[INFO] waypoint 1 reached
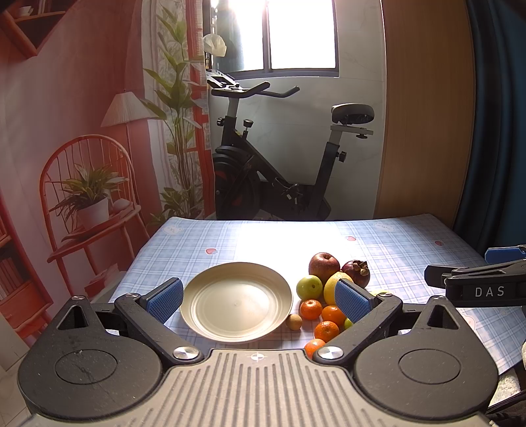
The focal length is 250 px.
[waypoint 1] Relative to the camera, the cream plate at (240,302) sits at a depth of 42.2 cm.
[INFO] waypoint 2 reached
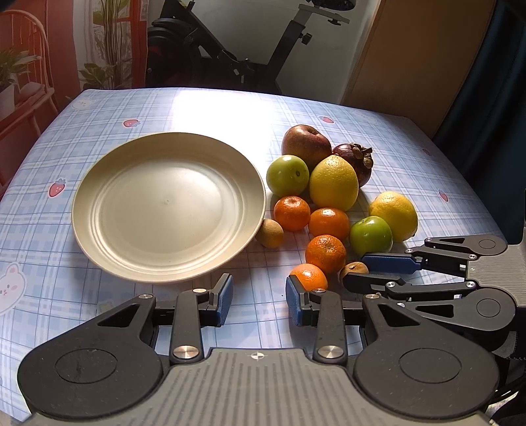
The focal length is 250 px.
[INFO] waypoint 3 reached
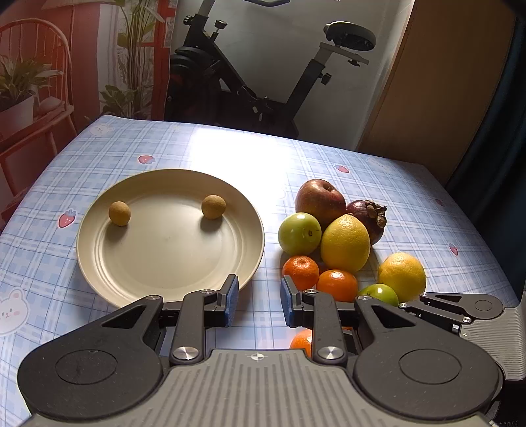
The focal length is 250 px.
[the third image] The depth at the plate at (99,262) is 19.8 cm.
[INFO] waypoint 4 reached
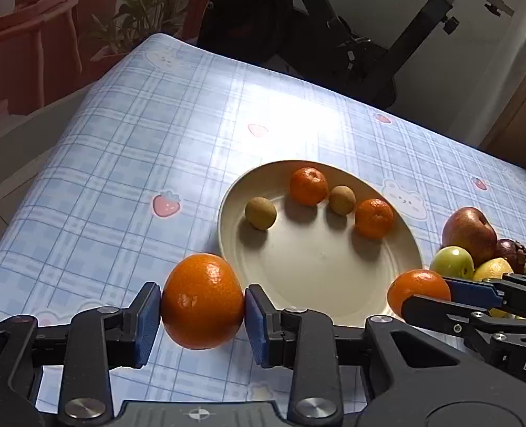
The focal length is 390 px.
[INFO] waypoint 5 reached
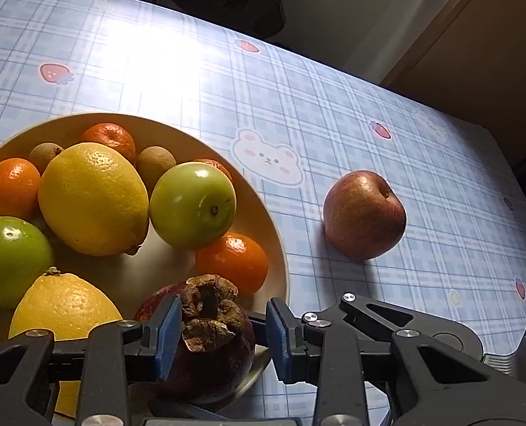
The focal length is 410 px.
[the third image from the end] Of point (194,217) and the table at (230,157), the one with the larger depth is the table at (230,157).
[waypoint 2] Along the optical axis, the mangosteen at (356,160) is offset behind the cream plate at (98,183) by 4.7 cm.
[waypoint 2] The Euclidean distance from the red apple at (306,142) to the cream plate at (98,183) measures 23.7 cm.
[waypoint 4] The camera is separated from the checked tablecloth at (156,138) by 38.5 cm.
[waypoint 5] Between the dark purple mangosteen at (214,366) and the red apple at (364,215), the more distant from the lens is the red apple.
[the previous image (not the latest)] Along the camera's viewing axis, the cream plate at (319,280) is 33.0 cm out.
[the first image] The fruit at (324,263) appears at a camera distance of 43.1 cm.
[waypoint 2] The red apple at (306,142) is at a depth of 26.5 cm.
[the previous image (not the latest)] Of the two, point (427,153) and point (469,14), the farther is point (469,14).
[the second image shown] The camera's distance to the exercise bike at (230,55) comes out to 76.3 cm.
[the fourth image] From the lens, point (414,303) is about 21.9 cm away.
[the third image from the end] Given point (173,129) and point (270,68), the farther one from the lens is point (270,68).
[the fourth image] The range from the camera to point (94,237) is 29.4 cm.
